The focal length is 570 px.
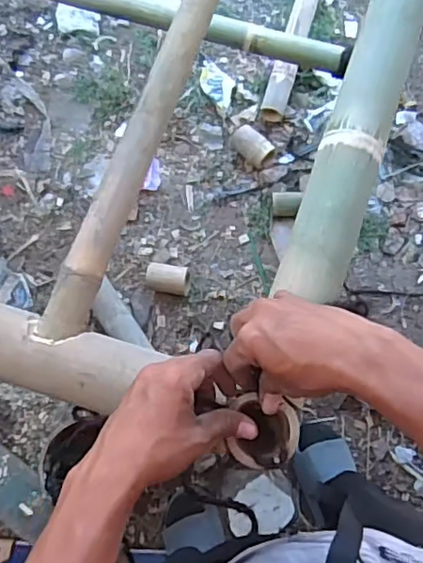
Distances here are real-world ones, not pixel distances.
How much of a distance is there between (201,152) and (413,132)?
57.6 centimetres

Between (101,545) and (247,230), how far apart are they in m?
1.130

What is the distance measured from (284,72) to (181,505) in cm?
111.3

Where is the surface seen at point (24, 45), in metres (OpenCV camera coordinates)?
(-0.542, -0.687, 1.642)

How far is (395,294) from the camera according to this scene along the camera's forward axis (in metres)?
1.415

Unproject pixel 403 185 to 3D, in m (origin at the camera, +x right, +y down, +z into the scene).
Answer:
(0.514, -0.256, 1.484)

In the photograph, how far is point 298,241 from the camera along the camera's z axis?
0.556 m

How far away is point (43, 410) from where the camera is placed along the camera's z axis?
1400 millimetres

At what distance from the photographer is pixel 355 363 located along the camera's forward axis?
0.395 metres

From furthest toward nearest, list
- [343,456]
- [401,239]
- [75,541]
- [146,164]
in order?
1. [401,239]
2. [343,456]
3. [146,164]
4. [75,541]

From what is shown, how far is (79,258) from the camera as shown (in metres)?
0.580

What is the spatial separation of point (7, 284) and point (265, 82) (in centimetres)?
87.2

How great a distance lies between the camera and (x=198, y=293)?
1438mm

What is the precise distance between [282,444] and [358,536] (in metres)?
0.098

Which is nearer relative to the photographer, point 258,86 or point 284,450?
point 284,450

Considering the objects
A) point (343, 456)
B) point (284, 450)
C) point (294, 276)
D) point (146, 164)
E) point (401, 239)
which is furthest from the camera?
point (401, 239)

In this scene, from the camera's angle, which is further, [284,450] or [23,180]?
[23,180]

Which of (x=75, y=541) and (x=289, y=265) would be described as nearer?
(x=75, y=541)

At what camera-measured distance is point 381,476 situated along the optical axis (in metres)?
1.295

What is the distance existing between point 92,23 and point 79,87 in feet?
0.672

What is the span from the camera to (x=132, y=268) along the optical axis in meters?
1.467

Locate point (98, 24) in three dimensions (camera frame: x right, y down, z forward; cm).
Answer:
(-32.7, -74.3, 162.1)

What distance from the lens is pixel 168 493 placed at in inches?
51.79
